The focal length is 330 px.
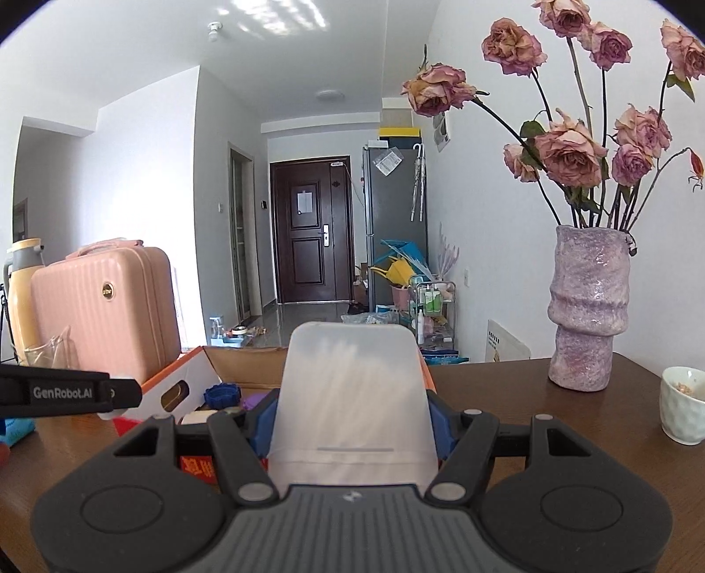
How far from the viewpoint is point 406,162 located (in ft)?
8.910

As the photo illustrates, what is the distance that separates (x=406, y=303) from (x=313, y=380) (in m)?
2.487

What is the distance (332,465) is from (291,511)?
55mm

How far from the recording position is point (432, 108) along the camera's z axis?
292mm

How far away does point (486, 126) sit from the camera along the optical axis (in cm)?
119.5

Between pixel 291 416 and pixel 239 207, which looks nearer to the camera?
pixel 291 416

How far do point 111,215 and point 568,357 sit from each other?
11.448ft

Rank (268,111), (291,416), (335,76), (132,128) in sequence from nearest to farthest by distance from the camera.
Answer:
(291,416)
(132,128)
(335,76)
(268,111)

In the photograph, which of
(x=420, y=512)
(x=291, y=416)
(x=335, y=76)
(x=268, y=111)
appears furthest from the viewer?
(x=268, y=111)

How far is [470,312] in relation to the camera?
1687mm

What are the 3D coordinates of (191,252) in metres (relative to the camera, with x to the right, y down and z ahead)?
(-1.387, -0.562, 2.515)

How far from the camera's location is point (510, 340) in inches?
45.46

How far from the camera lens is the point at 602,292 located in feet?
1.140

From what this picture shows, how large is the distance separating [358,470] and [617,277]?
0.442 meters

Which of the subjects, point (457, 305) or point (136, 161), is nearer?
point (457, 305)

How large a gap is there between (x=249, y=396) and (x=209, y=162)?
115.34 inches

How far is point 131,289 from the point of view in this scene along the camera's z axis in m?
0.412

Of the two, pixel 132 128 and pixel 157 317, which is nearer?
pixel 157 317

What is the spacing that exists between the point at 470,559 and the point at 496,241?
1427mm

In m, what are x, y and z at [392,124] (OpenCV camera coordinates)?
(0.430, -2.162, 3.200)

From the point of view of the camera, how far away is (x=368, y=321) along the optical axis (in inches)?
106.68

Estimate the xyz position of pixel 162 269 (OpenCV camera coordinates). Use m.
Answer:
(-0.332, -0.084, 0.496)

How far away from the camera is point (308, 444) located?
10.7 centimetres
